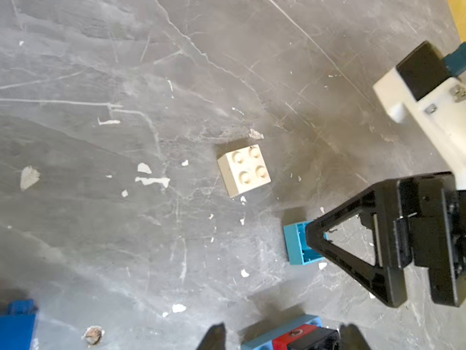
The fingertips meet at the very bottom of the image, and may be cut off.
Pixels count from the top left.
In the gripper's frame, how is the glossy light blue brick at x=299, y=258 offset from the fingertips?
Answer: Right 1.7 centimetres, then down 9.4 centimetres, then forward 13.6 centimetres.
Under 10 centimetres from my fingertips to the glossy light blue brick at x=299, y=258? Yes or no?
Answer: No.
